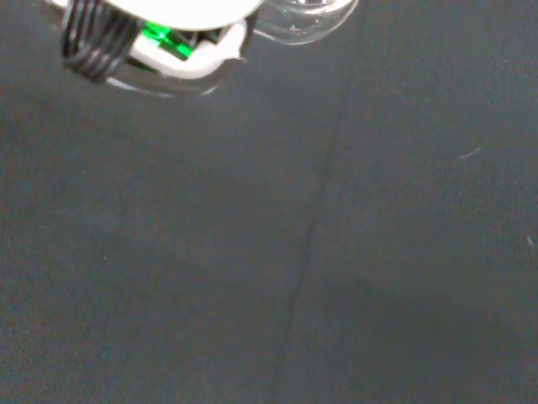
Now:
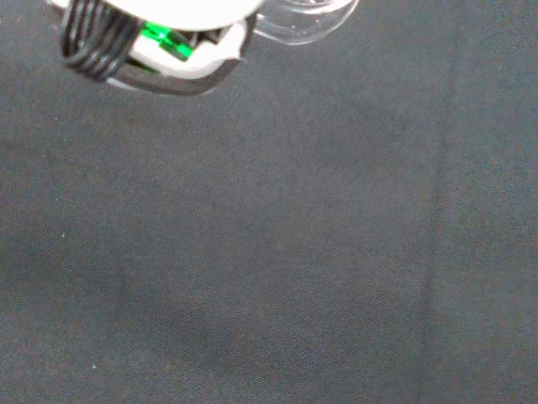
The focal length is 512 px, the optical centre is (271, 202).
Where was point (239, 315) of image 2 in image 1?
[197, 234]
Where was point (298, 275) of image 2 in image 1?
[236, 214]
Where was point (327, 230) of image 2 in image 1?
[256, 186]
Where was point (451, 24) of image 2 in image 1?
[352, 52]
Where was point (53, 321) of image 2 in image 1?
[78, 226]
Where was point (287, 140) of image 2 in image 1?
[235, 122]
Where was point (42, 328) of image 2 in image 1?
[71, 231]
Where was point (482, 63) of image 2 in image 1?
[368, 83]
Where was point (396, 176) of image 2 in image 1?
[303, 155]
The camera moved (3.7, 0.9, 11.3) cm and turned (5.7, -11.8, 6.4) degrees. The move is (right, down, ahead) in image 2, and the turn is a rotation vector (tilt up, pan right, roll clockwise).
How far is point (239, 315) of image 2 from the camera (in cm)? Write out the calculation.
In image 1: (197, 234)
Lens distortion: small
Corrected for the turn = (197, 234) rotated by (-5.7, 11.8, -6.4) degrees = (310, 287)
Disparity in x = 310 - 239 = 71 px
Pixels from centre = 310 - 271 = 39 px
Depth = (focal length × move right - pixels from centre × move ahead) / disparity = (512 × 3.7 - 39 × 11.3) / 71 = (1894.4 - 440.7) / 71 = 1453.7 / 71 = 20.5 cm
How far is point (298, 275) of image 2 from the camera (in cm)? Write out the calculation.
In image 1: (236, 214)
Lens distortion: small
Corrected for the turn = (236, 214) rotated by (-5.7, 11.8, -6.4) degrees = (346, 264)
Disparity in x = 346 - 298 = 48 px
Pixels from centre = 346 - 271 = 75 px
Depth = (focal length × move right - pixels from centre × move ahead) / disparity = (512 × 3.7 - 75 × 11.3) / 48 = (1894.4 - 847.5) / 48 = 1046.9 / 48 = 21.8 cm
